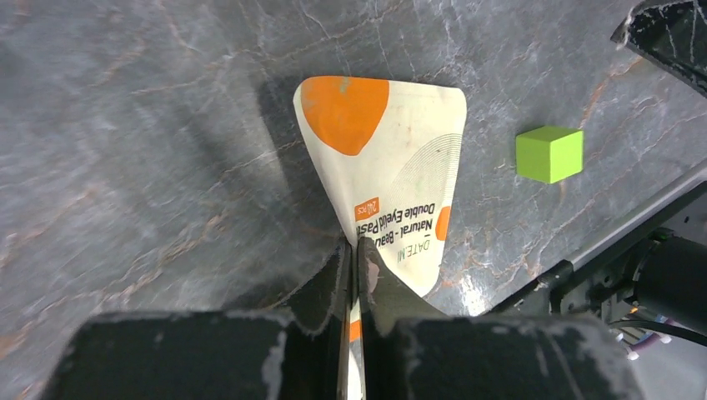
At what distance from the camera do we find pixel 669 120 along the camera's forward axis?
0.875ft

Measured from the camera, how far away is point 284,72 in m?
0.146

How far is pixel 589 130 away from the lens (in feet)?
0.764

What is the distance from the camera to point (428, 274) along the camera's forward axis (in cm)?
19.0

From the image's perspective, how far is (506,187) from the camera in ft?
0.710

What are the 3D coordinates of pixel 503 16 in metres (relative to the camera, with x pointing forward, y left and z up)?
(0.181, -0.073, 0.094)

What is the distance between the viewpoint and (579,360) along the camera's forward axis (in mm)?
31

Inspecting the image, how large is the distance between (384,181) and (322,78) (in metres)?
0.049

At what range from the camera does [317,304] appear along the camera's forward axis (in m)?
0.080

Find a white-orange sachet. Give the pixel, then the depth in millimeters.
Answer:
(391, 158), 151 millimeters

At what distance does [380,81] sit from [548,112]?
0.424 feet

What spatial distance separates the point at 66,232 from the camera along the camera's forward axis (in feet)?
0.428

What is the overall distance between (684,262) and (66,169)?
1.201 feet

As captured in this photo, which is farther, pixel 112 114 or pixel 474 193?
pixel 474 193

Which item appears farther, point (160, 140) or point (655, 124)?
point (655, 124)

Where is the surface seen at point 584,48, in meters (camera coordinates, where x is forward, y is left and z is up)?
(0.211, -0.133, 0.090)

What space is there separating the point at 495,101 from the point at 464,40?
0.038 metres

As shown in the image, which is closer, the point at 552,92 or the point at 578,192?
the point at 552,92
